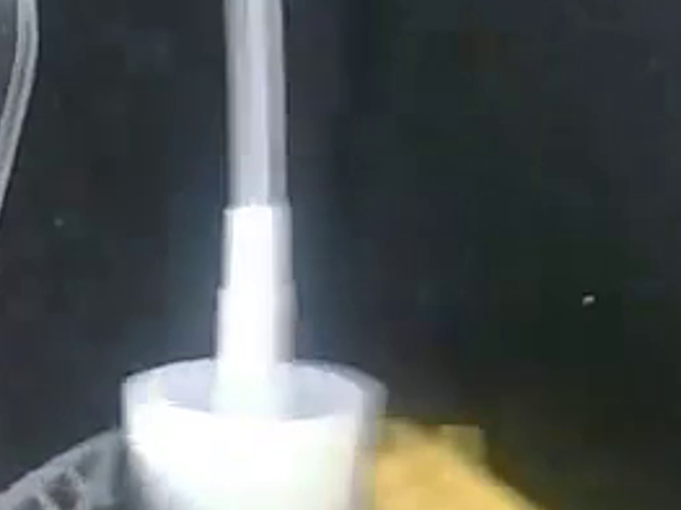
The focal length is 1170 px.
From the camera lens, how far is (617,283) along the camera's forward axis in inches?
5.67

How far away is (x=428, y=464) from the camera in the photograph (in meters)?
0.126

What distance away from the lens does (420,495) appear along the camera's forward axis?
4.78 inches

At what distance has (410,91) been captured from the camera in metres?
0.145

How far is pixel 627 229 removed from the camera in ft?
0.472

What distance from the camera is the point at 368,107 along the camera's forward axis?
14.5 cm

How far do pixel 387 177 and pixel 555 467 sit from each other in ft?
0.134

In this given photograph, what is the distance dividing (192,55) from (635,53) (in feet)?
0.174

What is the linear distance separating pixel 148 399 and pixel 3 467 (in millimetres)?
39

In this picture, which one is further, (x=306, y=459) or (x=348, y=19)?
(x=348, y=19)

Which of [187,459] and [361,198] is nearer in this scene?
[187,459]

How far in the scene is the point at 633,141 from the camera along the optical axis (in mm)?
144

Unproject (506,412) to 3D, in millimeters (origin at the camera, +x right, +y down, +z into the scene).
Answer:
(20, 19, 145)

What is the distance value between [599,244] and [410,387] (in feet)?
0.093

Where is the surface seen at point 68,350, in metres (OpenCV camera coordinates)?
(-0.035, 0.012, 0.148)

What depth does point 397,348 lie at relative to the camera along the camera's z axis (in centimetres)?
14.5

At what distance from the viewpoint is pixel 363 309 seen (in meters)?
0.145

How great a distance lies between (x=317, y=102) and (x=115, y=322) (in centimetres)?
3.7

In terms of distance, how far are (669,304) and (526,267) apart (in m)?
0.017

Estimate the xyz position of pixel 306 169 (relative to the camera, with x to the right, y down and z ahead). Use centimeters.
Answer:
(-0.4, -1.0, 14.5)

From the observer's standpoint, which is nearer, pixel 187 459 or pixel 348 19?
pixel 187 459
